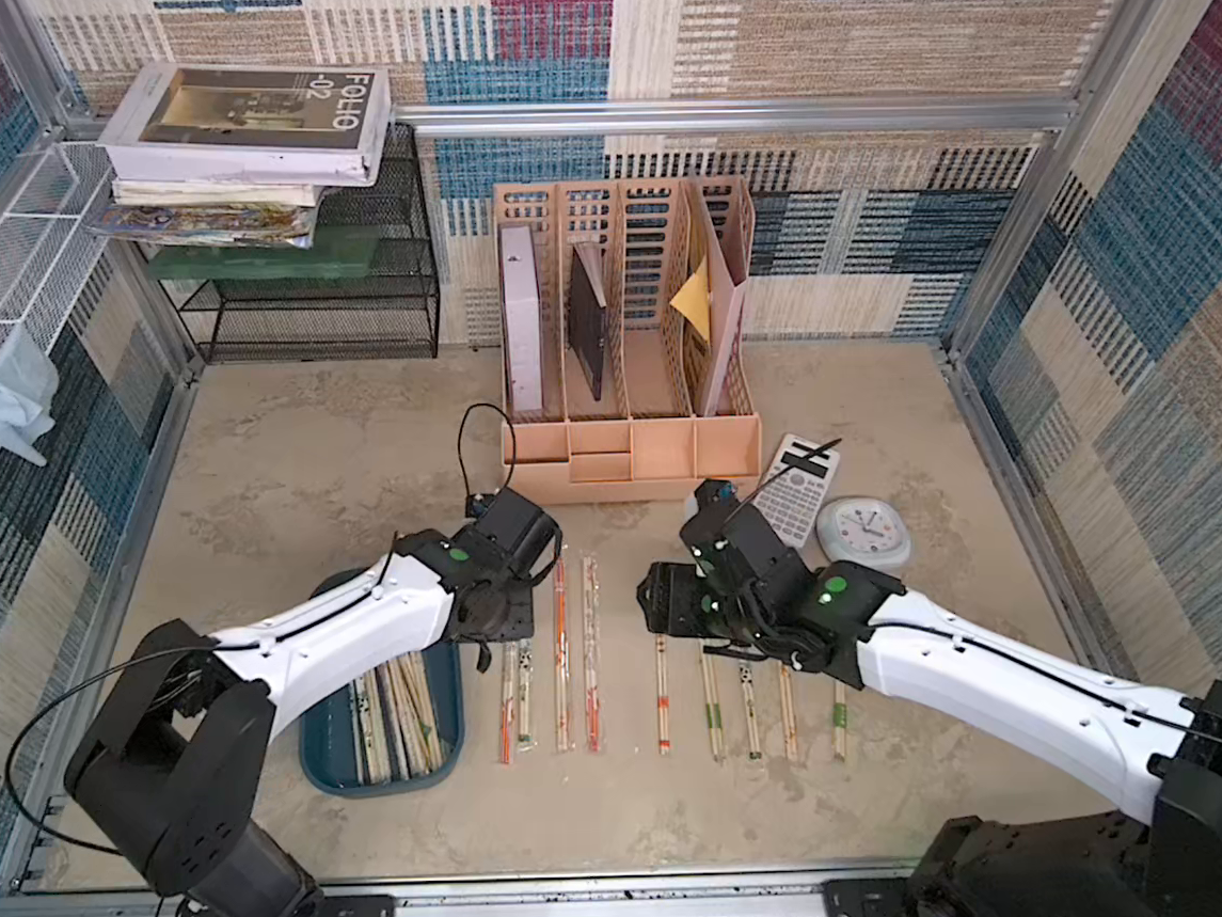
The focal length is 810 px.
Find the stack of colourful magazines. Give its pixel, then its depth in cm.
(155, 214), 84.0 cm
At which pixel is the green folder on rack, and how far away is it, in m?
(337, 253), 1.036 m
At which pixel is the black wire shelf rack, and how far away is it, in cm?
(394, 314), 122.2 cm
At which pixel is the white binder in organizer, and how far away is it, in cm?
(519, 272), 103.9 cm
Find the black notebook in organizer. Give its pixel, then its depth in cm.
(586, 277), 107.0 cm
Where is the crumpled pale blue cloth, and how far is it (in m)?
(14, 404), 0.676 m
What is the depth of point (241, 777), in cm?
45.1
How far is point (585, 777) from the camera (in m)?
0.85
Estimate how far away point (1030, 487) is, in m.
1.12
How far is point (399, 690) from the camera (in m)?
0.89
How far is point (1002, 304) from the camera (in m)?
1.17
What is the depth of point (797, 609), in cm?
59.7
